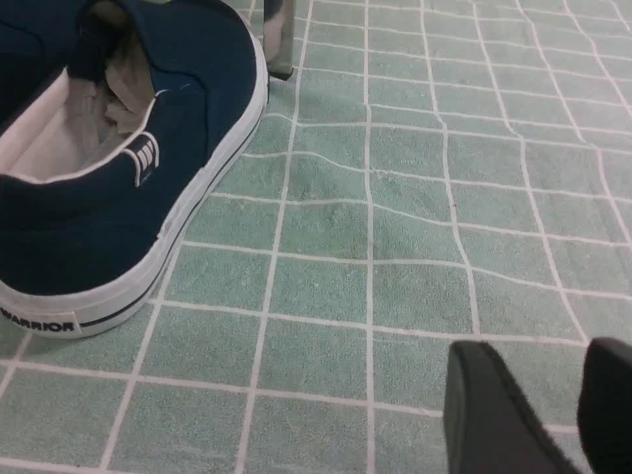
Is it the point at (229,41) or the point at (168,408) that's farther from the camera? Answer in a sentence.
That's the point at (229,41).

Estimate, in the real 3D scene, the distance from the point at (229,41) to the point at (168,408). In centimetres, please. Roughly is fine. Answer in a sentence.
It's about 23 centimeters.

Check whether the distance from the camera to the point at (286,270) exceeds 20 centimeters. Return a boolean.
True

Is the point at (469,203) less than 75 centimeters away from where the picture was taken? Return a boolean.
True

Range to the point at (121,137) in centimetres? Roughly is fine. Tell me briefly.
Looks like 33 centimeters.

